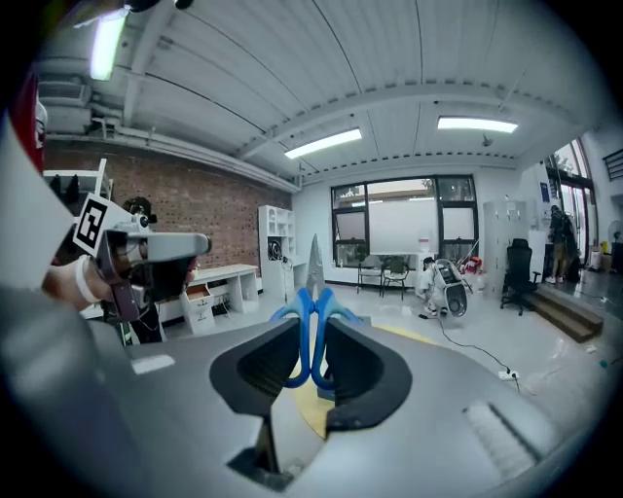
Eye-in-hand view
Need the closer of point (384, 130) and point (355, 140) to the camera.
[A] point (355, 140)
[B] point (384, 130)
B
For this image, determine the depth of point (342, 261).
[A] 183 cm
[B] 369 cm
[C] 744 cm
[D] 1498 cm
B
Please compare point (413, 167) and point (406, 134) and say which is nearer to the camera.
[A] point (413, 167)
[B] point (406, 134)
B
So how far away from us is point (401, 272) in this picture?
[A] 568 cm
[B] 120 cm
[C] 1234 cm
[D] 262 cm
D
